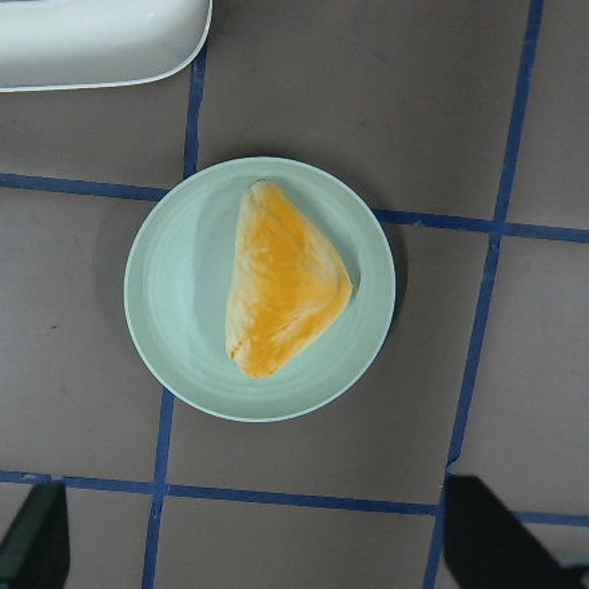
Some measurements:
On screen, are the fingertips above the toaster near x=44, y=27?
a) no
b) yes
a

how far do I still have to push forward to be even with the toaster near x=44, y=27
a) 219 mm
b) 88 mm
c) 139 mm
c

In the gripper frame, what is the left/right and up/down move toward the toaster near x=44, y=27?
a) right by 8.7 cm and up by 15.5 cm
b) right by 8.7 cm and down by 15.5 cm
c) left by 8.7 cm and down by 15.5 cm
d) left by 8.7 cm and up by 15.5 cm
d

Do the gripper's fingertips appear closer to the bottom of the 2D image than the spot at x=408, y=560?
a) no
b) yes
a

